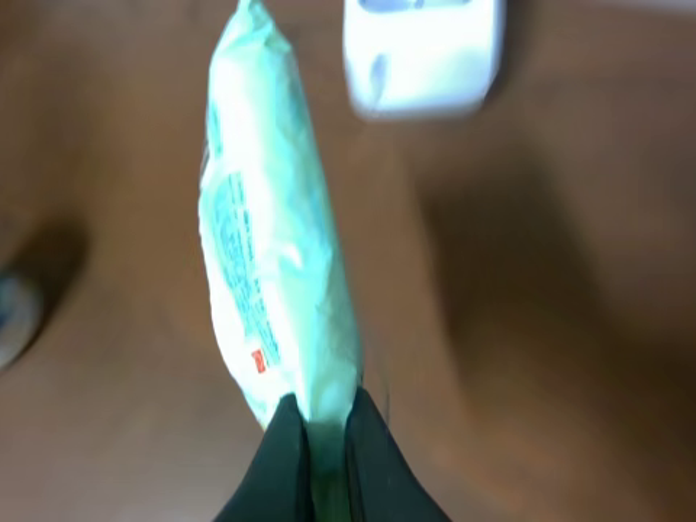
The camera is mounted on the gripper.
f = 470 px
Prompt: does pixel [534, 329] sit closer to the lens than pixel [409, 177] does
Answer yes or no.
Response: yes

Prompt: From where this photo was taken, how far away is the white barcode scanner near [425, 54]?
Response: approx. 272 mm

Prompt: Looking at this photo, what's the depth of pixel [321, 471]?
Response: approx. 81 mm

